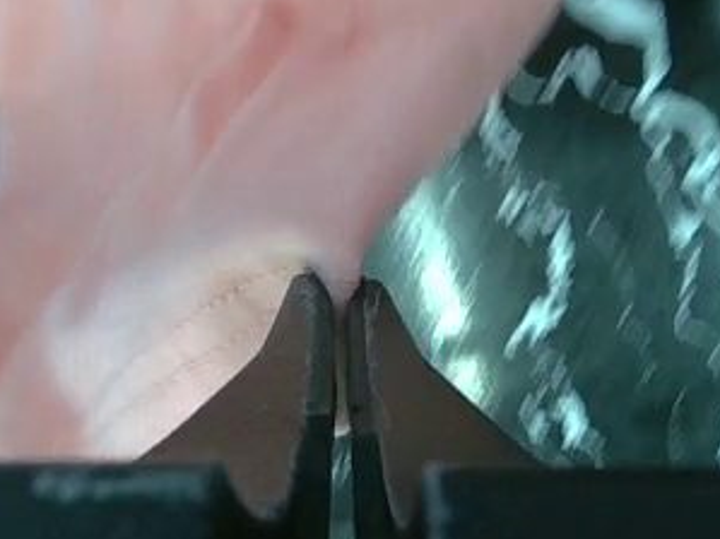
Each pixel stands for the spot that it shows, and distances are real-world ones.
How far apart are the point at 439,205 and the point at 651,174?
0.225ft

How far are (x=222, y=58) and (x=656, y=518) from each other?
28.9 cm

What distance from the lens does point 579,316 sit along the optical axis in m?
0.313

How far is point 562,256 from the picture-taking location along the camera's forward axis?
1.007 ft

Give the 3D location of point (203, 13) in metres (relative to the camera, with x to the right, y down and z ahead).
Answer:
(-0.052, -0.085, 0.306)

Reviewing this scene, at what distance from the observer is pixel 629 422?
32.2cm

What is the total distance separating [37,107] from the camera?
34.3 cm

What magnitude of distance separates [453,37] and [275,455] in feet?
0.703

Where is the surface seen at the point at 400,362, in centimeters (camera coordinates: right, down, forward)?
(0.5, 1.0, 10.7)

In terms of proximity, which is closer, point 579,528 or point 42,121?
point 579,528

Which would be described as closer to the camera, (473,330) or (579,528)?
(579,528)

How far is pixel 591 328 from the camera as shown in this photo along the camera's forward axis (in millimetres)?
313

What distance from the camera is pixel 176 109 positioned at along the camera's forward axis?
0.318m

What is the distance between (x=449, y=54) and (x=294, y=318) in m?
0.170

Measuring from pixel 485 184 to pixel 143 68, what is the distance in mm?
123

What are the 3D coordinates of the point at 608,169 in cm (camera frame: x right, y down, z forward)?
(7.7, -3.1, 29.1)

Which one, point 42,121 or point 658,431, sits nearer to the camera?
point 658,431

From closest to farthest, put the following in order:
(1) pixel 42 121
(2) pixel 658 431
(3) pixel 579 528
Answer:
(3) pixel 579 528
(2) pixel 658 431
(1) pixel 42 121

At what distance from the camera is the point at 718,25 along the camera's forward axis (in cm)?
26.4

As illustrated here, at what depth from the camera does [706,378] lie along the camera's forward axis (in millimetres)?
307

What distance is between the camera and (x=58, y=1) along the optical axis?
323mm

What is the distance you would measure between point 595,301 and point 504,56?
8.6 centimetres

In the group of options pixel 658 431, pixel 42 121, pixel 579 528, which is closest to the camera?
pixel 579 528
